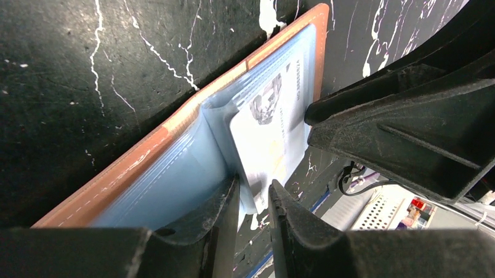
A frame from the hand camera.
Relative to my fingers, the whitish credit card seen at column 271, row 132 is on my right.
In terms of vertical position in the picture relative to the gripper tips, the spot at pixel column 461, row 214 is further down.
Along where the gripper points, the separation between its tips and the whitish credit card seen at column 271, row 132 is 1.3 cm.
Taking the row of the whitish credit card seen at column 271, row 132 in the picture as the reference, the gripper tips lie below it.
